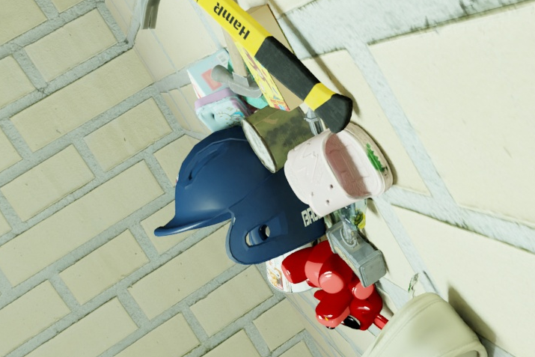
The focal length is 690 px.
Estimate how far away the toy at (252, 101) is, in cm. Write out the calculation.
Opposite edges: (232, 60), (260, 109)
Physical size parallel to the image plane ≈ 8.9 cm
Size in pixels = √((260 - 232)² + (109 - 60)²) = 56 px
Distance = focal length × physical size / size in pixels = 690 × 8.9 / 56 = 109.7 cm
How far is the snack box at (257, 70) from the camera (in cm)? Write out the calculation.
Opposite edges: (247, 10), (298, 106)
Physical size parallel to the image plane ≈ 13.8 cm
Size in pixels = √((298 - 247)² + (106 - 10)²) = 109 px
Distance = focal length × physical size / size in pixels = 690 × 13.8 / 109 = 87.4 cm
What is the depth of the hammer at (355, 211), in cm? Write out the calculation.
Opposite edges: (308, 109), (363, 288)
Physical size parallel to the image plane ≈ 26.4 cm
Size in pixels = √((363 - 308)² + (288 - 109)²) = 187 px
Distance = focal length × physical size / size in pixels = 690 × 26.4 / 187 = 97.4 cm
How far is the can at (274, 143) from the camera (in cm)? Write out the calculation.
Opposite edges: (252, 149), (306, 114)
Physical size parallel to the image plane ≈ 9.3 cm
Size in pixels = √((306 - 252)² + (149 - 114)²) = 64 px
Distance = focal length × physical size / size in pixels = 690 × 9.3 / 64 = 100.3 cm
